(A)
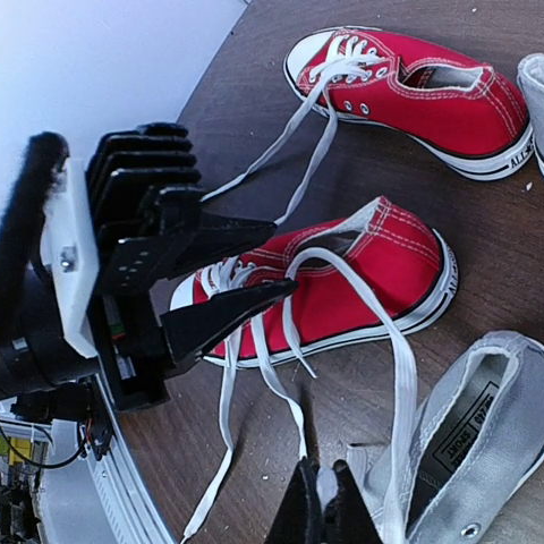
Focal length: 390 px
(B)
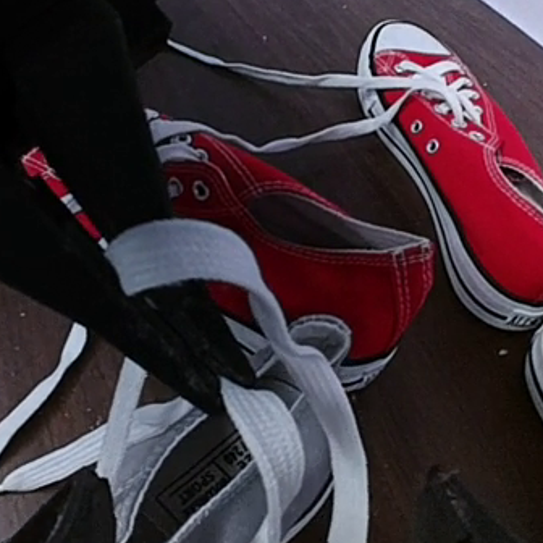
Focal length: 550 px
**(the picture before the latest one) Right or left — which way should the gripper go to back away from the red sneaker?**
left

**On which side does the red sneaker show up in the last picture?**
right

